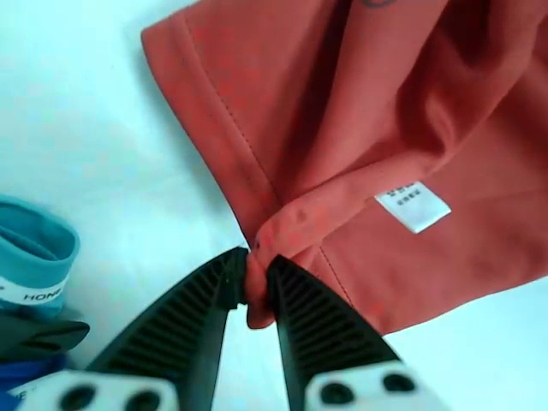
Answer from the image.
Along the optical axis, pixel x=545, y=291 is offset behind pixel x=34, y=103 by 0.036 m.
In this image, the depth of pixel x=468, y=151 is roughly 0.161 m.
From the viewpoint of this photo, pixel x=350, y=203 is 0.145 m away.
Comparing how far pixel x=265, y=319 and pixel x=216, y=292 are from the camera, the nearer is pixel x=216, y=292.
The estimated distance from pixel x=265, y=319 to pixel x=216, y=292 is 0.029 m.
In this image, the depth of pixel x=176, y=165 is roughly 0.150 m.
